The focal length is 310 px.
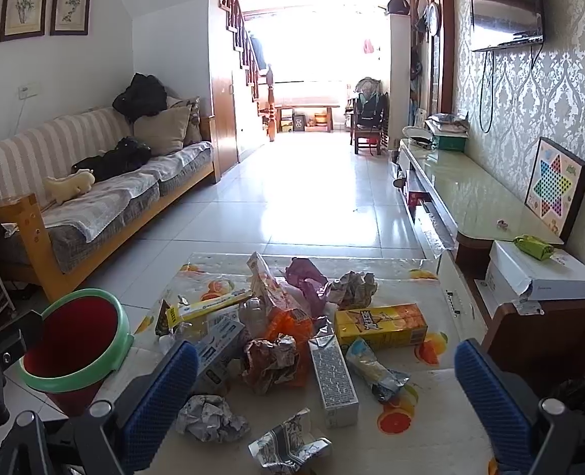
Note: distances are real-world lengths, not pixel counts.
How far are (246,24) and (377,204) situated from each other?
3459 millimetres

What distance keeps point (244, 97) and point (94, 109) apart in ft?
5.634

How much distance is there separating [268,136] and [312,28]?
5.669 feet

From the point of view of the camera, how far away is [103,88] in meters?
2.041

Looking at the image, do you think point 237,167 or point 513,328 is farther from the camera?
point 237,167

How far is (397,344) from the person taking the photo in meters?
0.411

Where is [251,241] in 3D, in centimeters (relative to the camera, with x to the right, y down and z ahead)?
(-22.0, 1.8, 168.7)

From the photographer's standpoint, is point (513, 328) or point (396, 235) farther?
point (396, 235)

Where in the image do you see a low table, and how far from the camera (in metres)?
[430, 452], 0.263 metres

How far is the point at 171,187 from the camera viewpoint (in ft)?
6.213

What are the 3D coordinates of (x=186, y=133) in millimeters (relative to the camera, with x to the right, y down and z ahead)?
(-856, -827, 2310)

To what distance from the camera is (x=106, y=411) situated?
66mm

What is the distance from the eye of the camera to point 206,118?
95.47 inches

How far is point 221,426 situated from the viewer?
291 millimetres

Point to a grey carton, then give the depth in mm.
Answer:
(335, 377), 327 mm

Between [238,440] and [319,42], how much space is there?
469.2cm

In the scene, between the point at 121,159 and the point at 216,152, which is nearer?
the point at 121,159

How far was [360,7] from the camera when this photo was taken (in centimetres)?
327.8

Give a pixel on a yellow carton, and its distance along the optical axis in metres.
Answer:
[379,324], 0.418 metres

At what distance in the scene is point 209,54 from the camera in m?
2.256
